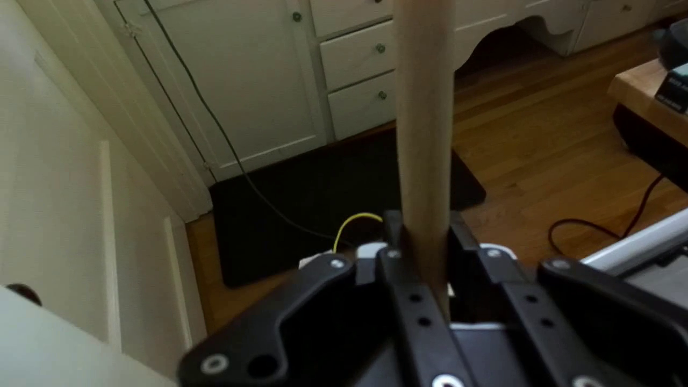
What's the depth to the surface at [628, 198]? Reply in plain English.
Its depth is about 140 centimeters.
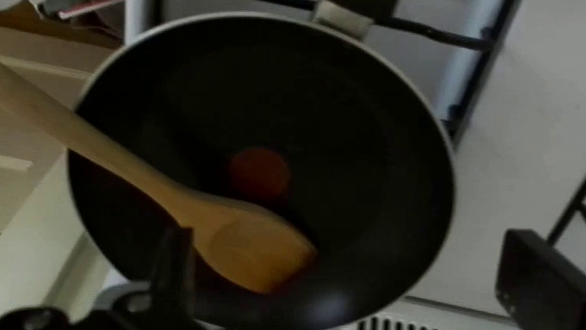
What's the depth to the wooden spoon at [255, 248]? Reply in plain English.
Its depth is about 44 centimeters.
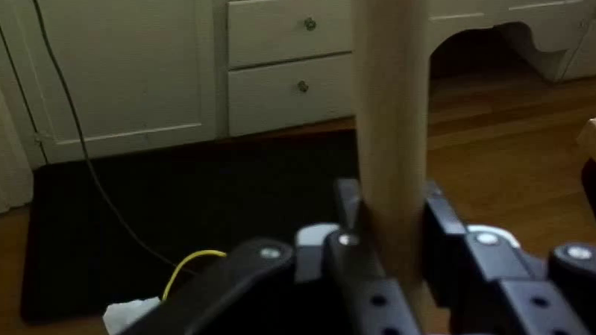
What's the depth to the wooden spoon at [391, 51]? Reply in plain English.
Its depth is about 12 centimeters.
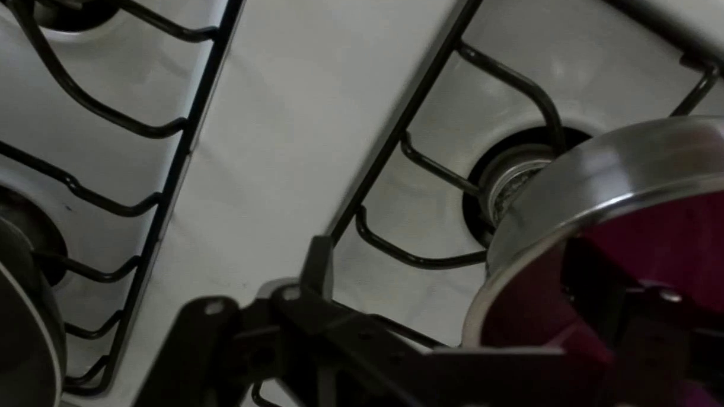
What's the depth to the surface at [75, 266]? Reply in plain English.
Its depth is about 28 centimeters.
